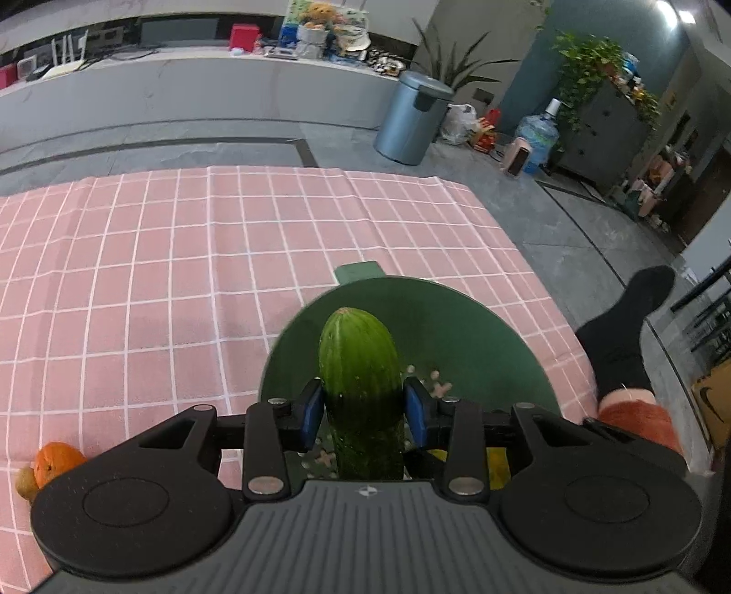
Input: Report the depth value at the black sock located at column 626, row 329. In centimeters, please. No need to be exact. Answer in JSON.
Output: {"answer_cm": 34}
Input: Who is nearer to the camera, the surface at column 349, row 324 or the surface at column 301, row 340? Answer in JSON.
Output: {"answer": "surface at column 349, row 324"}
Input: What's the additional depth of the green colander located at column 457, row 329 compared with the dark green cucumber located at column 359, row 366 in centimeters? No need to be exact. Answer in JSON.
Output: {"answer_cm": 12}
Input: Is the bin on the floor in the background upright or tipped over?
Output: The bin is standing upright.
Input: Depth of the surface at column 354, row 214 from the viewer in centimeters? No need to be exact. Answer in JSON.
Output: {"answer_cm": 39}
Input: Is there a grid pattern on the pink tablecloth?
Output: Yes, the pink cloth has a grid of white lines.
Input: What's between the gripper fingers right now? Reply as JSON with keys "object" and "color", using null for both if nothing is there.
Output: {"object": "elongated cucumber-like item", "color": "green"}
